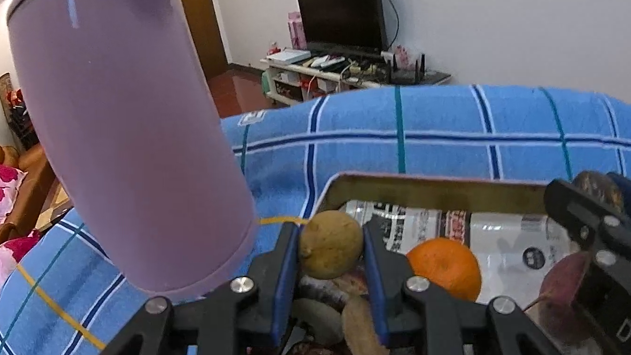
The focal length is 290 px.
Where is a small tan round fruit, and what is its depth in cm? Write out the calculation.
Location: (331, 243)
Endpoints: (331, 210), (331, 279)
Size in pixels = 279 − 210 = 69 px
True size ≈ 2.8 cm
Depth = focal length × true size / size in pixels = 290 × 2.8 / 69 = 11.8 cm
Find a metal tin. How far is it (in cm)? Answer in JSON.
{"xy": [437, 184], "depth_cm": 18.1}
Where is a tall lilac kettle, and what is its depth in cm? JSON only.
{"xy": [121, 128], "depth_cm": 11.9}
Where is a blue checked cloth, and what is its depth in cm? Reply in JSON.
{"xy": [432, 137], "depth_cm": 22.9}
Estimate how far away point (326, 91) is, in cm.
182.9
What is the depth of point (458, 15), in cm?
120.9
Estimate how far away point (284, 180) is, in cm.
25.8
